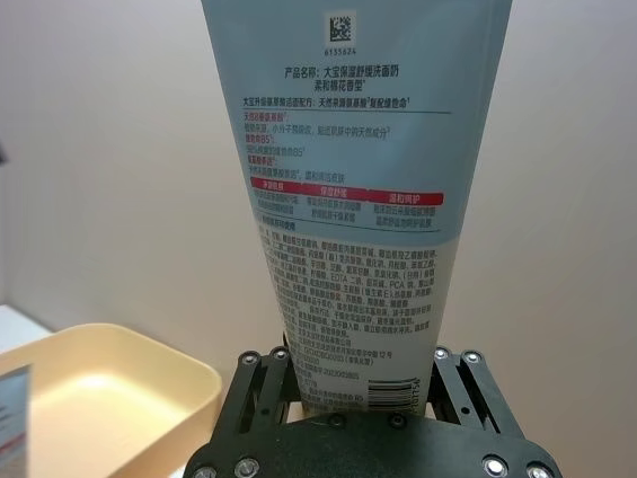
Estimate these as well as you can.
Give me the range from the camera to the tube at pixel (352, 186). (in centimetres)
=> Around 10.2 centimetres.
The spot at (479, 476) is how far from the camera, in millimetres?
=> 105 millimetres or so.
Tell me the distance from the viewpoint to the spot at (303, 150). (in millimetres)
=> It's 103 millimetres away.
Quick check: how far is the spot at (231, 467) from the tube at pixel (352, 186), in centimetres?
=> Somewhere around 7.6 centimetres.
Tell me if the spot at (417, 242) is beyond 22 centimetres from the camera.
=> no
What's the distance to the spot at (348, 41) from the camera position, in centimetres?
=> Approximately 8.9 centimetres.
